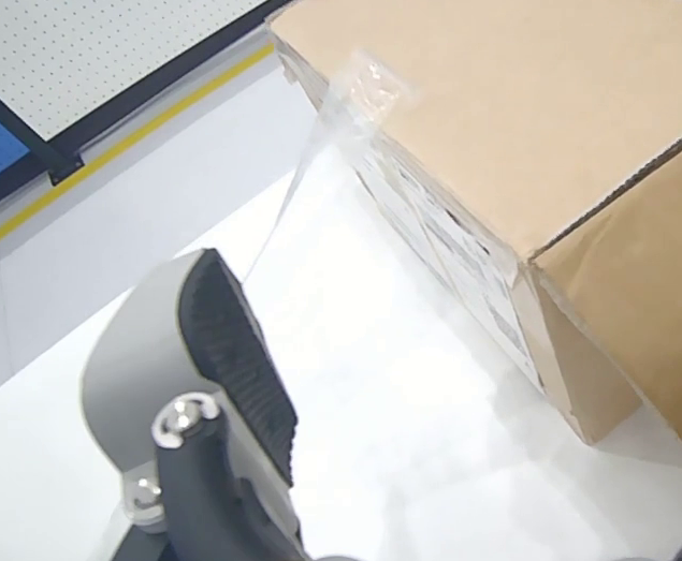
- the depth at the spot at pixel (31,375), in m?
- Estimated at 0.477m.
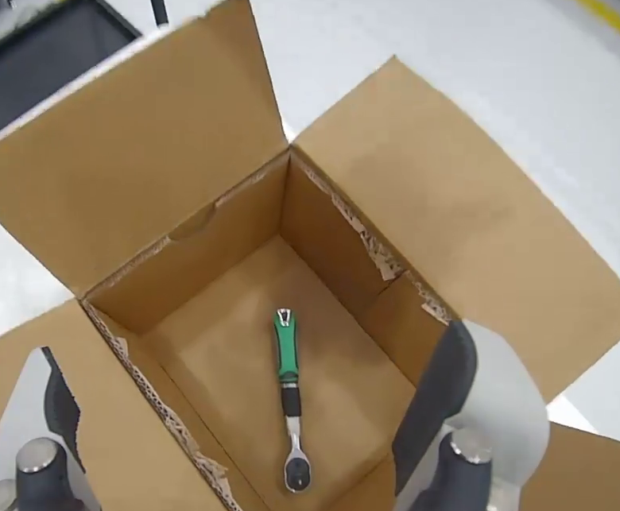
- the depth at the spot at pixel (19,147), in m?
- Estimated at 0.233m.
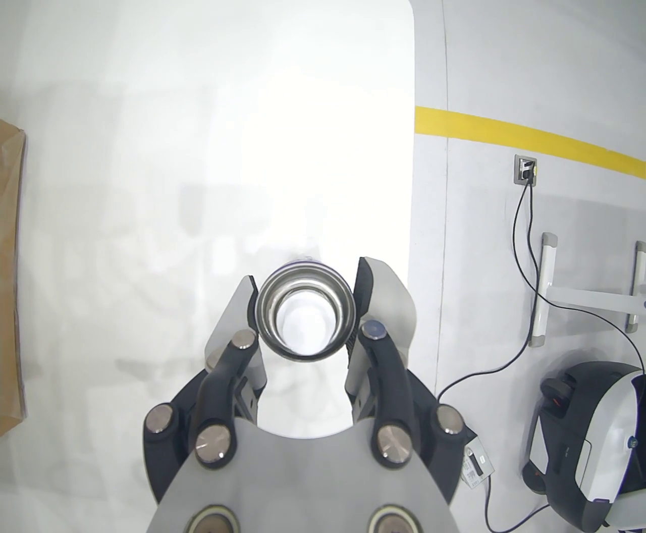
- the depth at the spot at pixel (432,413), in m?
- Estimated at 0.069m.
